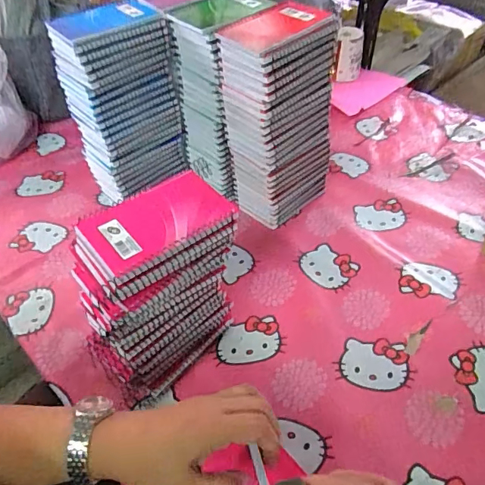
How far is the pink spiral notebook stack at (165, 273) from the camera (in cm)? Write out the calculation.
Endpoints: (154, 186), (154, 396)
Actual size ≈ 23.4 cm
Size in the image = 396 - 186 = 210 px
Focal length ≈ 450 px
Distance = focal length * actual size / size in the image = 450 * 23.4 / 210 = 50.1 cm
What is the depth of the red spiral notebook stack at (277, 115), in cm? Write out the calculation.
Endpoints: (278, 3), (277, 228)
Actual size ≈ 32.8 cm
Size in the image = sqrt((278 - 277)^2 + (228 - 3)^2) = 225 px
Distance = focal length * actual size / size in the image = 450 * 32.8 / 225 = 65.6 cm
